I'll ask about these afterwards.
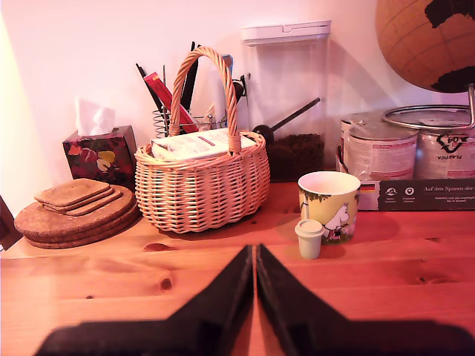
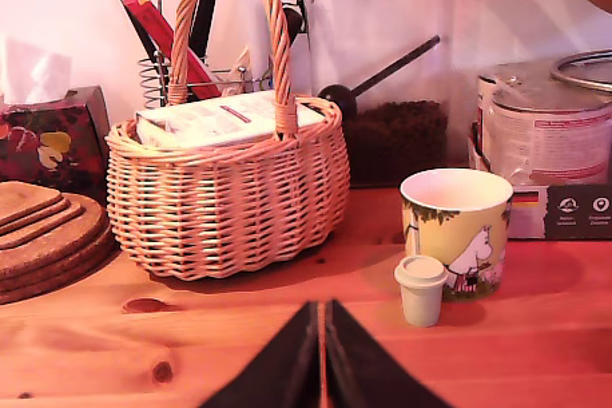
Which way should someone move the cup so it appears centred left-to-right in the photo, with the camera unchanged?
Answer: Left.
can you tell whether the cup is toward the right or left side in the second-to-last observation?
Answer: Right.
